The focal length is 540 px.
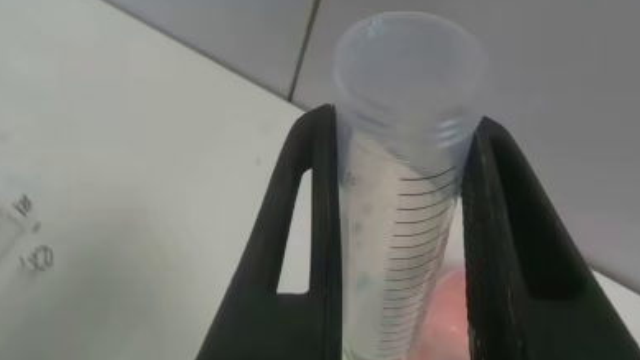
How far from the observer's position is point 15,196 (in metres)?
0.369

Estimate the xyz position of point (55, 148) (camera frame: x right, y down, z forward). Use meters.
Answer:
(-0.186, -0.023, 0.386)

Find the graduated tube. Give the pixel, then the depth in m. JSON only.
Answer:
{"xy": [397, 237], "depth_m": 0.127}

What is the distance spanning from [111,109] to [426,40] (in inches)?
13.41

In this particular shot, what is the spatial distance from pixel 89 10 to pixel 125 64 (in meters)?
0.059

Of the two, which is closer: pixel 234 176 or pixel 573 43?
pixel 573 43

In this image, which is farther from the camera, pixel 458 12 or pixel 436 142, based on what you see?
pixel 458 12

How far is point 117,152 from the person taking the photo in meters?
0.394

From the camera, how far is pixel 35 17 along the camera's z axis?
16.64 inches

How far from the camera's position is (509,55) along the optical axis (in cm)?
29.0

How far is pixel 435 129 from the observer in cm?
10.4

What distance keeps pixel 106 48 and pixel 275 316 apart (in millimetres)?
400

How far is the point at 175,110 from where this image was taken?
0.413 meters

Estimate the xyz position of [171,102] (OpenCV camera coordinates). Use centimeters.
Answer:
(-11.3, -6.0, 41.5)

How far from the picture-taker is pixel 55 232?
1.198ft

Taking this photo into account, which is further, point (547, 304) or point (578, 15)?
point (578, 15)

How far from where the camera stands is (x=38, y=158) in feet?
1.252

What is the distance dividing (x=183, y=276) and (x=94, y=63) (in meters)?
0.181
